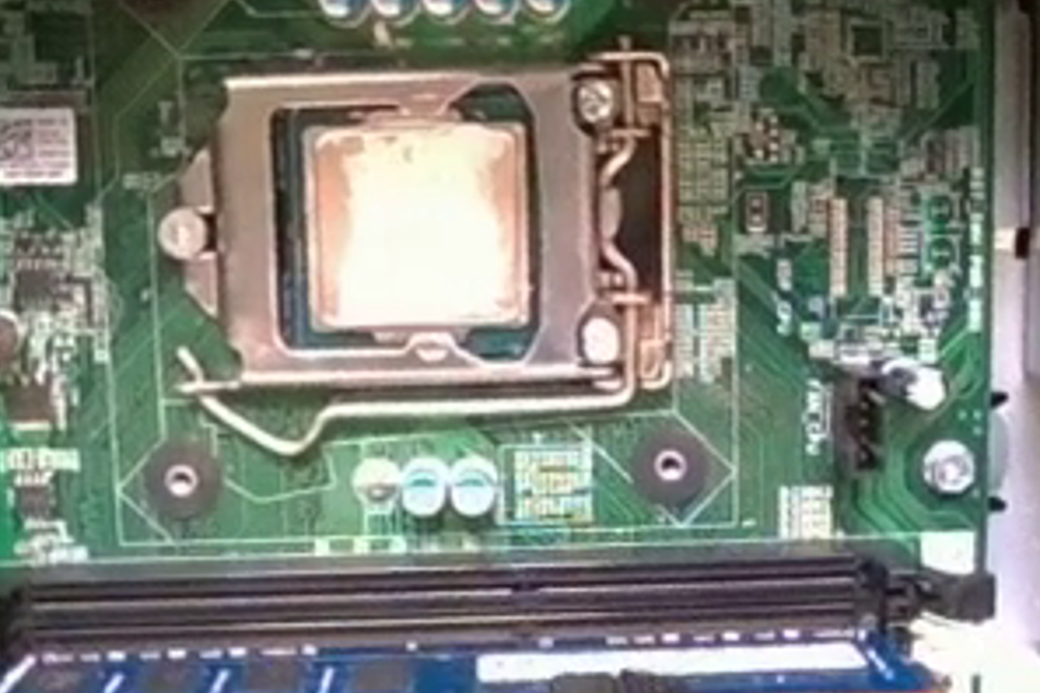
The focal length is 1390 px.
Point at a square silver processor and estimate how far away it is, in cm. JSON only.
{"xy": [414, 246], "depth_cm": 20.4}
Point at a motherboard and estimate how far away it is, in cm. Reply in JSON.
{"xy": [274, 50], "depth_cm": 20.5}
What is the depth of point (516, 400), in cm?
20.8
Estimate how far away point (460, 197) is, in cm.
20.3
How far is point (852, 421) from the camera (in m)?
0.212
